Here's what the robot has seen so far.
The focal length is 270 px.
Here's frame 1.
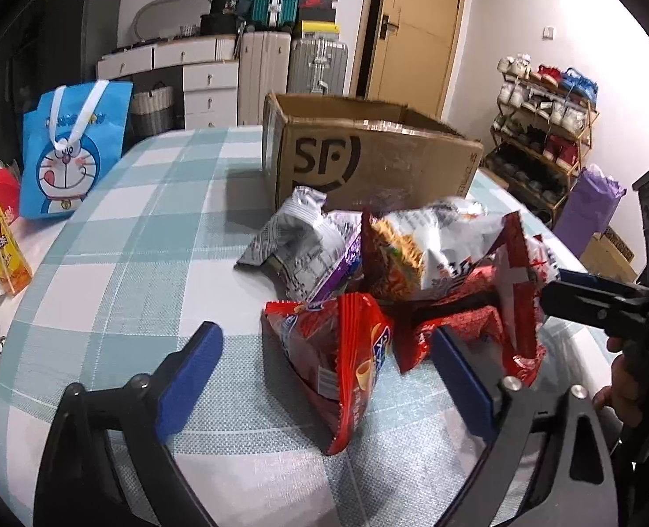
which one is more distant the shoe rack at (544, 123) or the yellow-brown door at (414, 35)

yellow-brown door

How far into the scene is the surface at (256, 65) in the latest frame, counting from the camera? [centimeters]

167.0

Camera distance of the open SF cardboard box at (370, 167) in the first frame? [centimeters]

30.3

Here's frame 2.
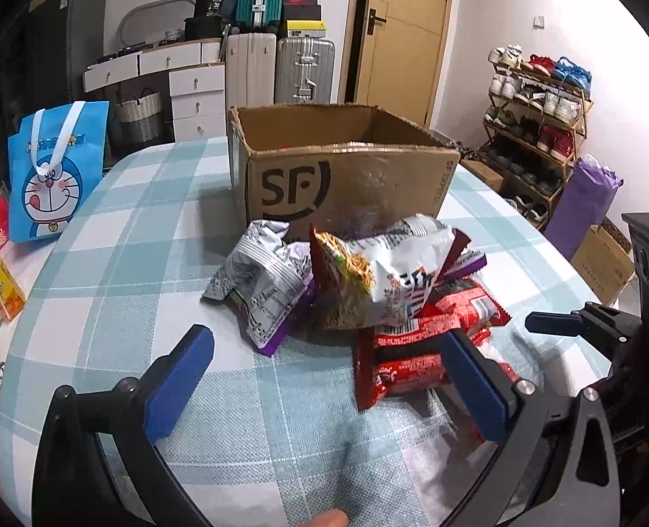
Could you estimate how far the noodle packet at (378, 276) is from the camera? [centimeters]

19.5

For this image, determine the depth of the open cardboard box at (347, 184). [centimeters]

29.0

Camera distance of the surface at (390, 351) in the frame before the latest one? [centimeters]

23.0

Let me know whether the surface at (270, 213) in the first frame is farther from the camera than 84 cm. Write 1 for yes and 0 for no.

0

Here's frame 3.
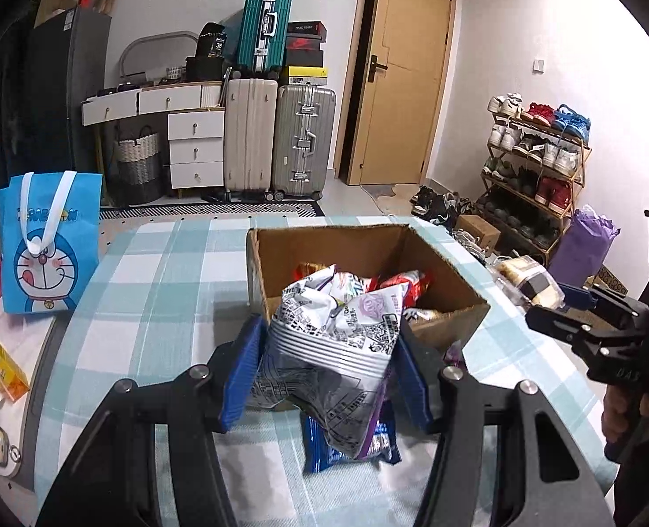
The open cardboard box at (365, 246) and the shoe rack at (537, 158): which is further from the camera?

shoe rack

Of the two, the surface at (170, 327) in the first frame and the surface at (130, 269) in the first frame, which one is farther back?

surface at (130, 269) in the first frame

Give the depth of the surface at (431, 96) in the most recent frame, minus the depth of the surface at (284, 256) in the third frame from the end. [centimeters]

217.2

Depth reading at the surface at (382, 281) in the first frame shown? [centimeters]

21.2

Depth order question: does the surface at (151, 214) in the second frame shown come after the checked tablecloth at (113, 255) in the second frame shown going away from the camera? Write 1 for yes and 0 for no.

1

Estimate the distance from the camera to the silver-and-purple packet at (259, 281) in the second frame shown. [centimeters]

23.5

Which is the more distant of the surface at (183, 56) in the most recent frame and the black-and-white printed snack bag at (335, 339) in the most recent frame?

surface at (183, 56) in the most recent frame

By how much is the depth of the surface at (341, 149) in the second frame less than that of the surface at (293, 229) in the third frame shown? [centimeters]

12.8

